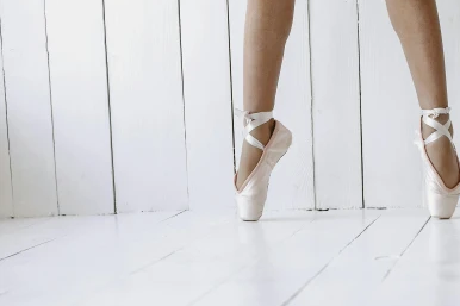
the pointe shoe at (263, 166) size along longest axis: 0.25 metres
the pointe shoe at (263, 166) camera depth: 4.07 metres
